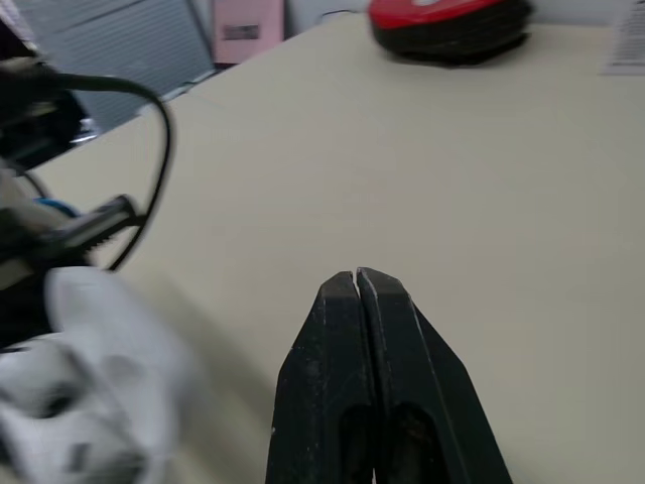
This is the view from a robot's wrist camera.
- true distance the spot at pixel (390, 333) to the spot at pixel (520, 29): 0.54 meters.
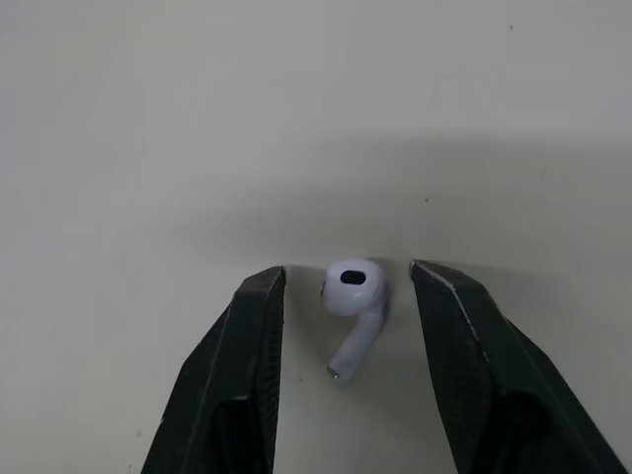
- true distance the spot at pixel (505, 324) to the spot at pixel (355, 330): 0.04 meters.
